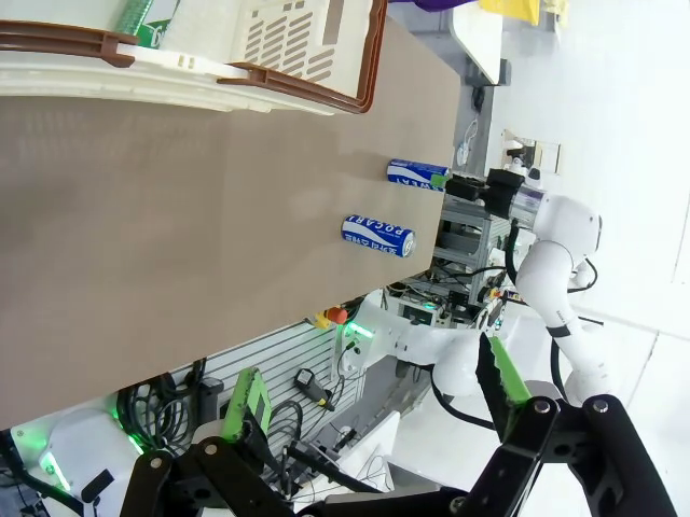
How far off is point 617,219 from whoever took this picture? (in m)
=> 3.664m
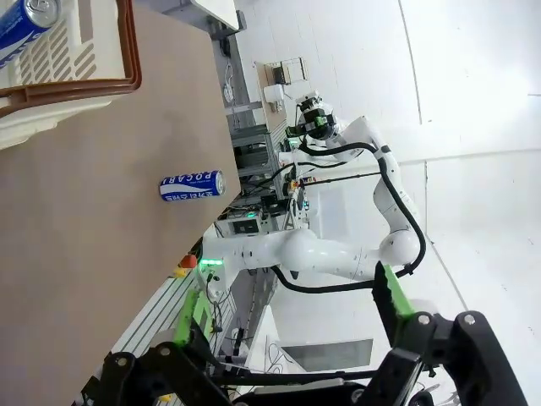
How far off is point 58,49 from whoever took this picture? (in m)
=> 0.238m
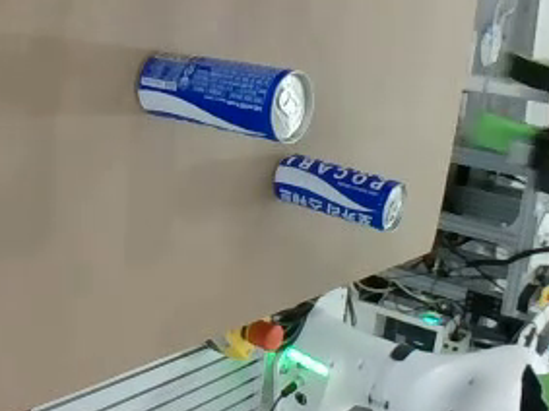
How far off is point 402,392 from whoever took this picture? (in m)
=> 0.990m
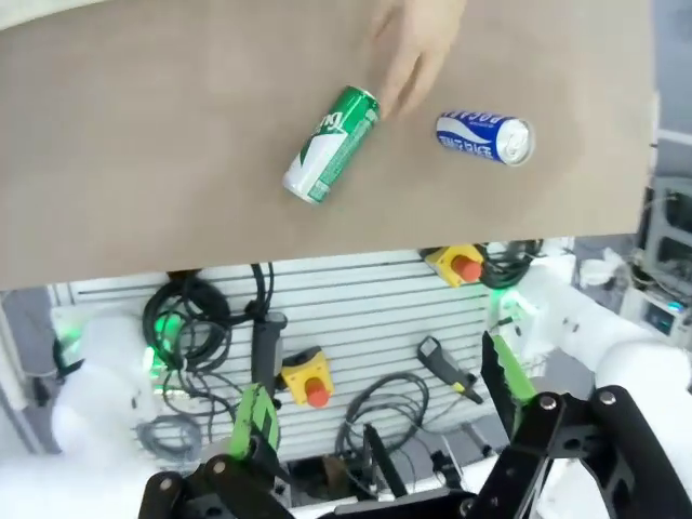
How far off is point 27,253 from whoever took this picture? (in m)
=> 0.383m
